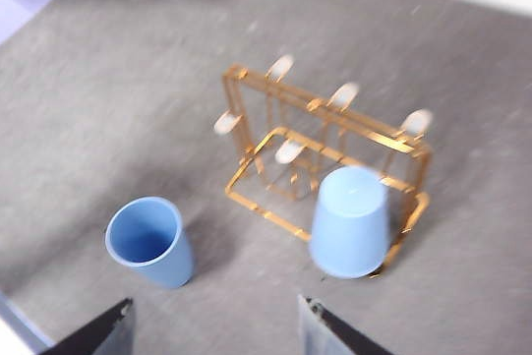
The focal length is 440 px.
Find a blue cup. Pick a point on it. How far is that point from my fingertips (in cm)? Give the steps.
Where the fingertips would meet: at (224, 309), depth ≈ 13.4 cm
Blue cup: at (146, 240), depth ≈ 54.6 cm
Forward = object depth - fingertip depth = 54.6 - 13.4 = 41.2 cm
Right of the fingertips ≈ -9.7 cm
Down from the fingertips ≈ -0.5 cm
Straight-line distance = √(forward² + right² + down²) = √(41.2² + (-9.7)² + (-0.5)²) = 42.3 cm
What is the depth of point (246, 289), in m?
0.535
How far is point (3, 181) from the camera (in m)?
0.683
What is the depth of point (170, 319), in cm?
53.4
